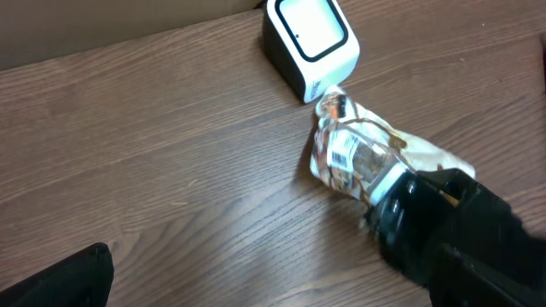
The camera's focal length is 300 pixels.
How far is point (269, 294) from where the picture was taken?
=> 13.3 in
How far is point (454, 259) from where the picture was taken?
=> 3.0 in
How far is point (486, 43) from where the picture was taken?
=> 18.7 in
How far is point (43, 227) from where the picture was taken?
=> 13.0 in
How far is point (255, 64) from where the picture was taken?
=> 16.5 in
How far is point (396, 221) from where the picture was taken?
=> 9.6 in
